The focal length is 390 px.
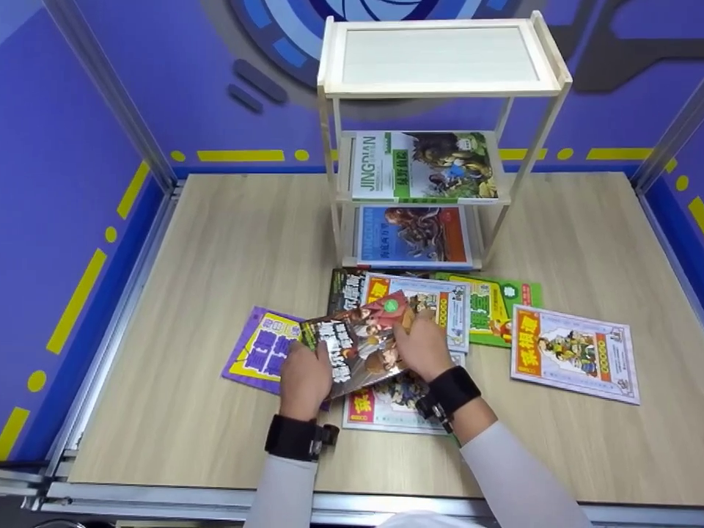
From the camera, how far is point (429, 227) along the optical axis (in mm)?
842

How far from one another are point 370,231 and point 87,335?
61.6 centimetres

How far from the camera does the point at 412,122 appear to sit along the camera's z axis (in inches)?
33.31

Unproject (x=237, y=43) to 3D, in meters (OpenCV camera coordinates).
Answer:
(-0.219, -0.426, 0.743)

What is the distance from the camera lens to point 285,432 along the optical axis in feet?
1.82

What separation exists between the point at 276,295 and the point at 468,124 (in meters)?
0.57

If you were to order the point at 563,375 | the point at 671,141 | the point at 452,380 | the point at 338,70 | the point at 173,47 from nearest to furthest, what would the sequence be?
1. the point at 338,70
2. the point at 452,380
3. the point at 563,375
4. the point at 173,47
5. the point at 671,141

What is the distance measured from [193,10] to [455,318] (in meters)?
0.74

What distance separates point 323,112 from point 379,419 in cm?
49.3

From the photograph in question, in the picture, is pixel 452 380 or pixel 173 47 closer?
pixel 452 380

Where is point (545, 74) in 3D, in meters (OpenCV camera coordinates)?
(0.244, -0.239, 0.480)

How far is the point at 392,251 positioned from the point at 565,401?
41.1 cm

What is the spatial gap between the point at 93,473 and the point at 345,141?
2.328ft

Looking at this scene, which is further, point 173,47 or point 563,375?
point 173,47

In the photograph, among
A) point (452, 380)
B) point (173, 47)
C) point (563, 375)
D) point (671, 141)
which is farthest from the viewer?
point (671, 141)

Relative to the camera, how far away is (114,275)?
2.838 ft

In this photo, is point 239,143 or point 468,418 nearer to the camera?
point 468,418

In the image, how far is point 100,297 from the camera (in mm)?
830

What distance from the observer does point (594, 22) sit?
26.81 inches

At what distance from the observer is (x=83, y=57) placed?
2.467 feet

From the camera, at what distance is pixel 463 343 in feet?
2.34

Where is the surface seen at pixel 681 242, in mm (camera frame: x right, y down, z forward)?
(733, -49, 848)

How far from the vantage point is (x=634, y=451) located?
0.61 metres
